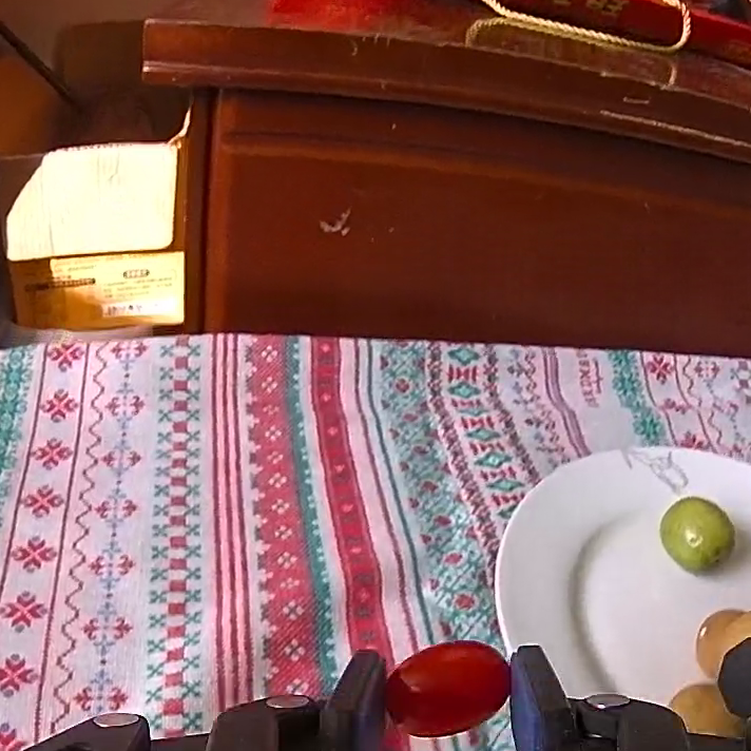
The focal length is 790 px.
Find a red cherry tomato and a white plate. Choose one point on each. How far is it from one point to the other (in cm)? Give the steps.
Red cherry tomato: pixel (456, 685), depth: about 14.0 cm
White plate: pixel (585, 576), depth: about 30.7 cm
Difference in the image plane: about 5.1 cm
Depth difference = 30.7 - 14.0 = 16.7 cm
Distance = sqrt(difference in the image plane^2 + depth difference^2) = sqrt(5.1^2 + 16.7^2) = 17.5 cm
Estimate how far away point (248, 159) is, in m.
0.335
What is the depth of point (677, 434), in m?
0.404
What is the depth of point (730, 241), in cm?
40.4
